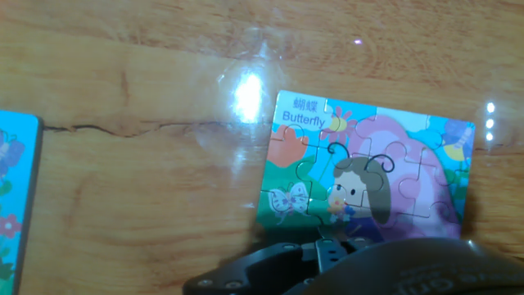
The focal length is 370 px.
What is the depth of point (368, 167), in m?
0.213
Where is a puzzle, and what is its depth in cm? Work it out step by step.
Location: (366, 172)
Edges: (266, 161), (465, 194)
Size in the image = √((465 - 266)² + (194 - 161)²) = 202 px
Actual size ≈ 11.6 cm
Depth = focal length · actual size / size in the image = 370 · 11.6 / 202 = 21.2 cm
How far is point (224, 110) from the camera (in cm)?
21.8
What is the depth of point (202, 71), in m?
0.219
